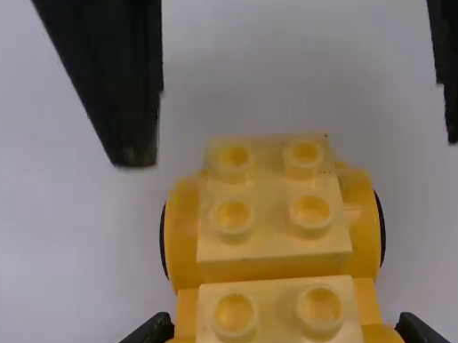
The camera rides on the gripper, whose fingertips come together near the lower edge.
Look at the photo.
Query: In the gripper's own coordinates, how far up or down is the yellow car at (276, 248) from its approach axis in meters? Answer in JSON. Use signs: + is down.
Result: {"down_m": -0.031}
Query: From the camera, how far is the yellow car at (276, 248) in meters? Answer in JSON.
Result: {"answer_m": 0.076}
